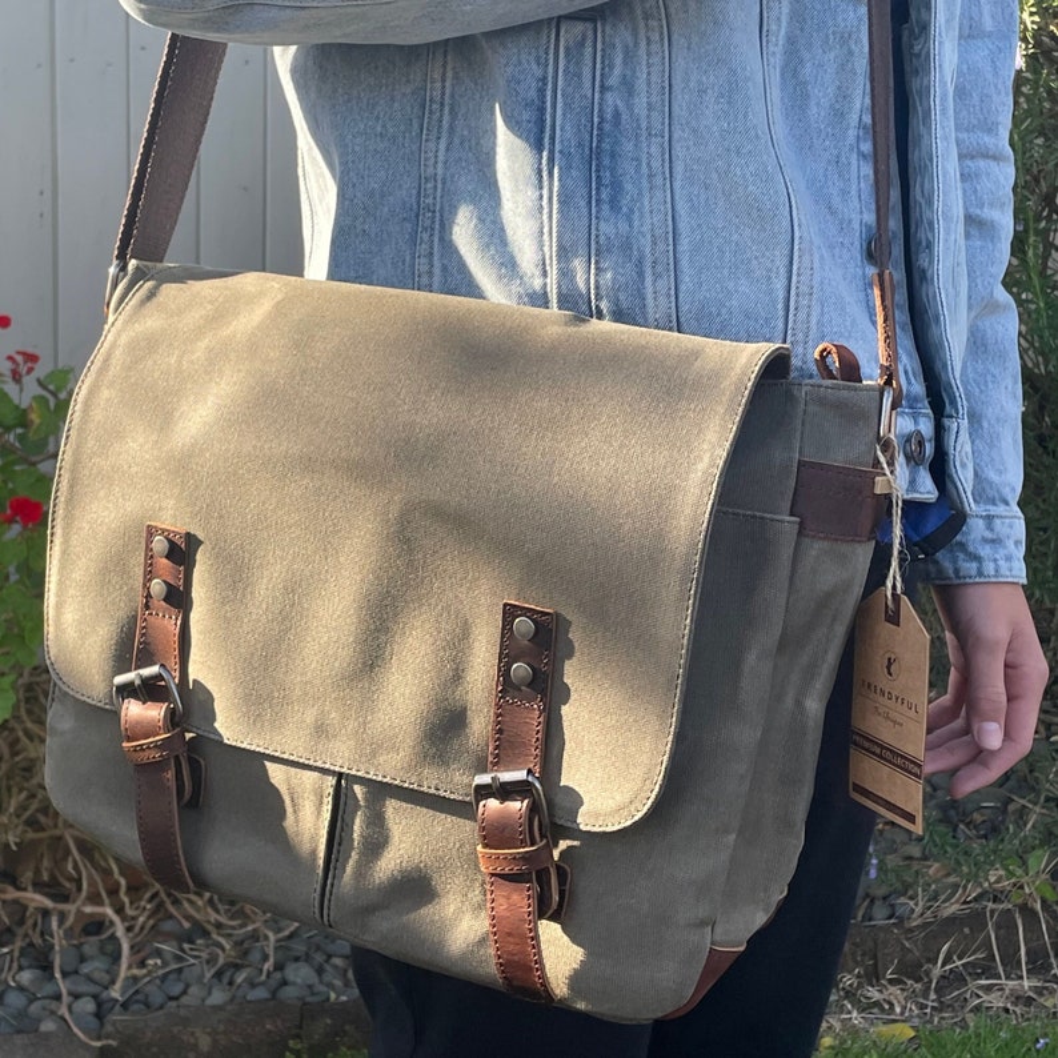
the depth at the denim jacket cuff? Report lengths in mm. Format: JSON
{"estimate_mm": 1069}
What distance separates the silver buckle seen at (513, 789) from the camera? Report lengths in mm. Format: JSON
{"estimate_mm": 964}
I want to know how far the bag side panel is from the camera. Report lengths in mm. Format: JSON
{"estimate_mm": 964}
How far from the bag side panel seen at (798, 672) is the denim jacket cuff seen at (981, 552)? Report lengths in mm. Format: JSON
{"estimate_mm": 157}
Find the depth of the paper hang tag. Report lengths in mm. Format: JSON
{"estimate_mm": 1011}
